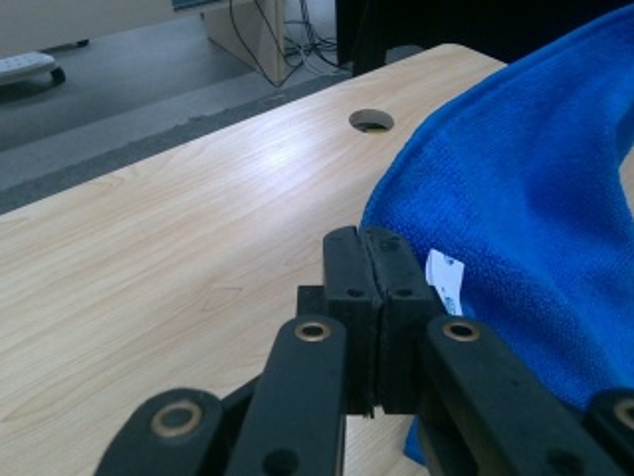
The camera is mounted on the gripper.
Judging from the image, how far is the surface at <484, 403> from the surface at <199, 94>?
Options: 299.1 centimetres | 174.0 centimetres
174.0 centimetres
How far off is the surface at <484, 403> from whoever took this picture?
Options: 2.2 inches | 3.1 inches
2.2 inches
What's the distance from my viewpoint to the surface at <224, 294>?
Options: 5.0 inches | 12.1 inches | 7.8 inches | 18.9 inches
12.1 inches
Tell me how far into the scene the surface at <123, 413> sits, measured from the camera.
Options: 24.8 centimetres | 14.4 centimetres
24.8 centimetres
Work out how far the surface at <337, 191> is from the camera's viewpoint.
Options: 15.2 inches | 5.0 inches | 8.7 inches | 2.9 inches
15.2 inches
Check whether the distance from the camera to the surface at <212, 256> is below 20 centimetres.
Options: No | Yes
No
